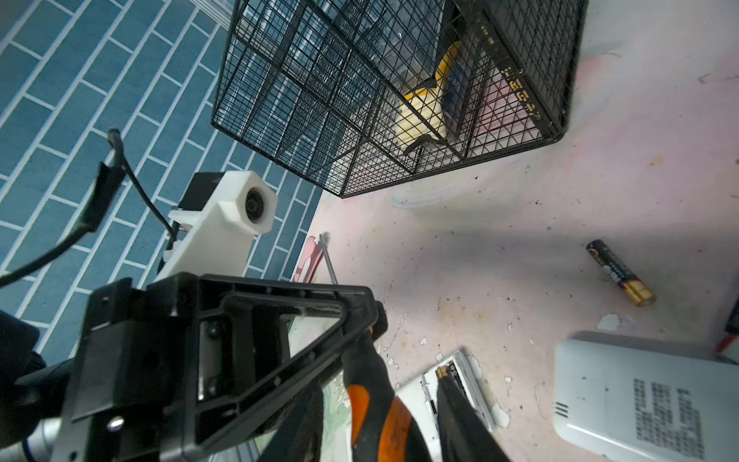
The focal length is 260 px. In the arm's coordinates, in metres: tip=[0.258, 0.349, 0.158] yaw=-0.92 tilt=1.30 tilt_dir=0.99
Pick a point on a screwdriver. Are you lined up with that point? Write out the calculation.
Screwdriver: at (377, 403)
Going straight down, the gripper lands at: (373, 391)
Offset right in the image: about 0.004 m
Offset up in the image: about -0.004 m
Image right, in the arm's axes = (cos(yaw), sin(yaw)) = (cos(-0.92), sin(-0.92)) = (0.606, -0.796)
Image up, in the arm's axes = (-sin(yaw), cos(yaw)) = (0.796, 0.606)
Move = offset right * image right + offset up * image up = 0.004 * (0.606, -0.796) + (-0.004) * (0.796, 0.606) = (-0.001, -0.006) m
Goal = tip + move = (0.258, 0.349) + (-0.001, -0.006) = (0.257, 0.343) m
Length of the move = sqrt((-0.001)^2 + (-0.006)^2) = 0.006 m
Lined up (within 0.02 m)? 0.006 < 0.02, so yes
